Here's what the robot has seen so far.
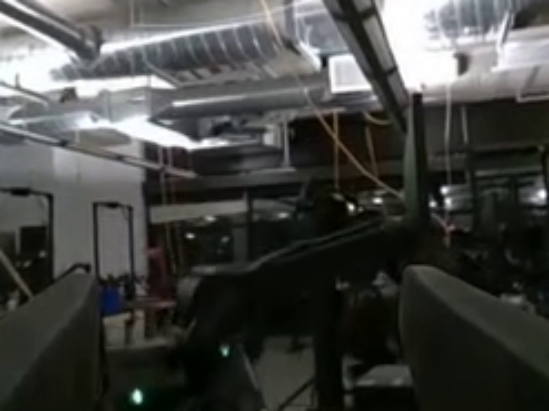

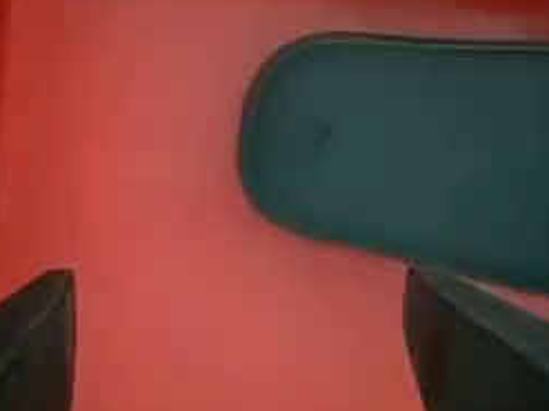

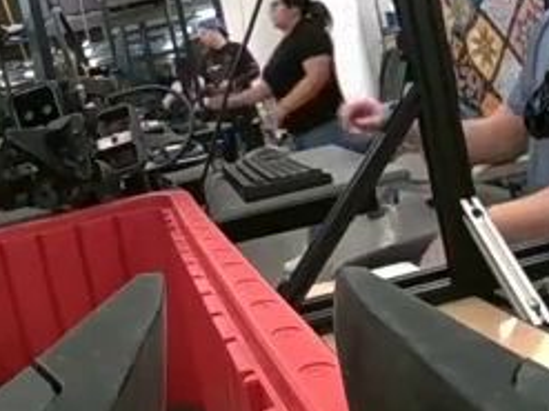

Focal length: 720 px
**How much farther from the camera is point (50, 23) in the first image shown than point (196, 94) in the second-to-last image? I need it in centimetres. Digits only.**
389

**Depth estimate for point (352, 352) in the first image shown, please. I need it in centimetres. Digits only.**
131

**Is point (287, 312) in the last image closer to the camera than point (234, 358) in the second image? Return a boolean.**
true

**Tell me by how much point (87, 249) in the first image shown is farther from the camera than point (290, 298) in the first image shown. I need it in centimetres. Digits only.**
451

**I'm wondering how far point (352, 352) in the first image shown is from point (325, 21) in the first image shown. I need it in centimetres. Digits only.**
326

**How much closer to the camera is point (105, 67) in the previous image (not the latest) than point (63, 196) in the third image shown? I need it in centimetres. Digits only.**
33

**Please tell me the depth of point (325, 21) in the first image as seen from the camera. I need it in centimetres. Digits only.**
427

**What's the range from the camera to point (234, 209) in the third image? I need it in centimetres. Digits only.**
127

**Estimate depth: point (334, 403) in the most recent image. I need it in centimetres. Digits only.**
18

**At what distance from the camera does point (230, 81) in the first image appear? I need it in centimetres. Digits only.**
528

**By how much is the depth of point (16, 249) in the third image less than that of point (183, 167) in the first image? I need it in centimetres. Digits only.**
485

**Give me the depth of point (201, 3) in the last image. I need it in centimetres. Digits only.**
558

